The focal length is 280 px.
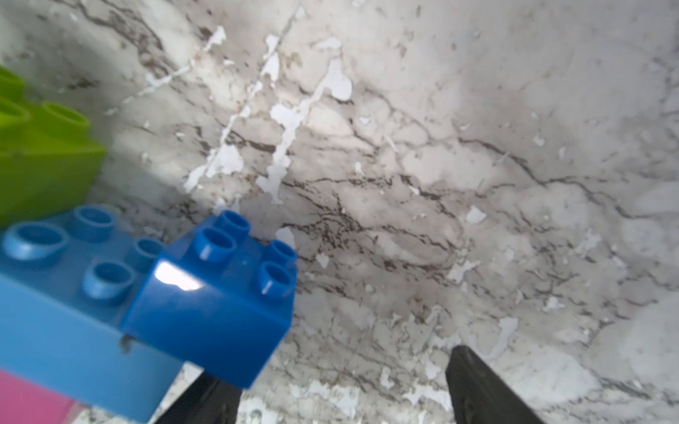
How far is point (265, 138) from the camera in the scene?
0.083 meters

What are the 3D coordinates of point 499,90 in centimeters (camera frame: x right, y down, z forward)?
(5.1, -3.6, 8.8)

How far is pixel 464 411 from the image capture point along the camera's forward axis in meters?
0.088

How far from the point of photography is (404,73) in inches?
3.28

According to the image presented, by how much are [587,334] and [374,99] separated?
0.410ft

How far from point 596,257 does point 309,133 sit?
117 millimetres

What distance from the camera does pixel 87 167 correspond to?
2.86 inches

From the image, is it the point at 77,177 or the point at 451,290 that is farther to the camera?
the point at 451,290

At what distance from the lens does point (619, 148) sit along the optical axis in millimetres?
97

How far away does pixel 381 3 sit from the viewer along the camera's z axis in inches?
3.08

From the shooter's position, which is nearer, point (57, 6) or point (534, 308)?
point (57, 6)

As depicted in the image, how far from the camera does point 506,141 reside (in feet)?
0.301

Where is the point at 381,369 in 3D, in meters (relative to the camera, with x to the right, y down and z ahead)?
(0.016, 0.056, 0.106)

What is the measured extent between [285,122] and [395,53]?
0.125 feet

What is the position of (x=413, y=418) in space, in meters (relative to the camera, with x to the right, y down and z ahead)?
(0.030, 0.078, 0.113)

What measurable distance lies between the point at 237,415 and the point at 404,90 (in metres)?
0.121

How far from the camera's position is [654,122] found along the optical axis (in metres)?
0.097

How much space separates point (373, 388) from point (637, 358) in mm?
118

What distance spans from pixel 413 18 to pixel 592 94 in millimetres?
66

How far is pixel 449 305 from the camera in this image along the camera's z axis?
0.339ft
